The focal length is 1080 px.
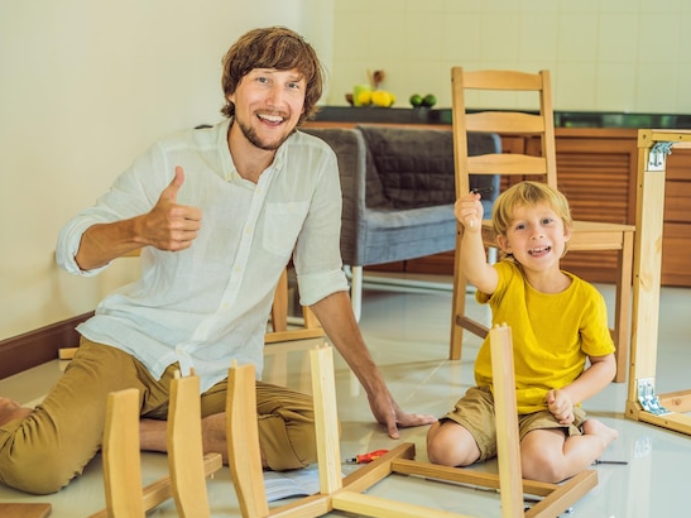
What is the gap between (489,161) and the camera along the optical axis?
3.34 meters

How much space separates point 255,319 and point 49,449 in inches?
19.8

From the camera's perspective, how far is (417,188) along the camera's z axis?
447 centimetres

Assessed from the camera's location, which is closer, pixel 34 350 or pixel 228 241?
pixel 228 241

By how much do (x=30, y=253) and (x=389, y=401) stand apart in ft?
4.07

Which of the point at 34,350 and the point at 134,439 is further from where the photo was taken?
the point at 34,350

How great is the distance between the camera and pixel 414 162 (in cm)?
445

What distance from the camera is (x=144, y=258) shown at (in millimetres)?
2269

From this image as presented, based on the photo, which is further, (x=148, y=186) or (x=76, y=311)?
(x=76, y=311)

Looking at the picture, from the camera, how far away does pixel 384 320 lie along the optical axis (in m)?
3.98

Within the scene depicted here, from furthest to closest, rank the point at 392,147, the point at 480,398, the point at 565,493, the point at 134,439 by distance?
the point at 392,147 → the point at 480,398 → the point at 565,493 → the point at 134,439

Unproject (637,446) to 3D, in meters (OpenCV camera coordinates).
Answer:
(0.66, 0.42, 2.44)

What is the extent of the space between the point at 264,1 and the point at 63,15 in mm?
1717

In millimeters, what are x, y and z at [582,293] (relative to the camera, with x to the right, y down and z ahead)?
(508, 74, 2310)

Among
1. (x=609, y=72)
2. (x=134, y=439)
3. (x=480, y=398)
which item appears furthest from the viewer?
(x=609, y=72)

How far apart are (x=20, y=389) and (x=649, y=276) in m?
1.64

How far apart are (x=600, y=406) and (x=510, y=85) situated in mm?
1134

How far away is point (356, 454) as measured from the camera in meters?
2.32

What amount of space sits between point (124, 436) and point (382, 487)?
808 millimetres

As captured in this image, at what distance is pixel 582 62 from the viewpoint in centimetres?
534

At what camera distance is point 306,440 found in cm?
216

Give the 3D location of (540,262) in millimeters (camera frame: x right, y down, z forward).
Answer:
(408, 7, 2266)

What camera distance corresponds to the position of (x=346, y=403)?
9.02 feet
